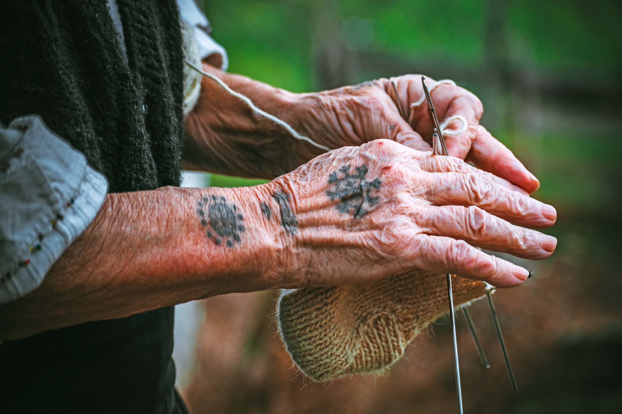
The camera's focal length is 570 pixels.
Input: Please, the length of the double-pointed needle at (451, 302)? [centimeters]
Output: In the real world, the longest dimension of the double-pointed needle at (451, 302) is about 21.4 cm.
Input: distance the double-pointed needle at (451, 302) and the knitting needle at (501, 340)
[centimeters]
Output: The double-pointed needle at (451, 302) and the knitting needle at (501, 340) are 5.3 cm apart.
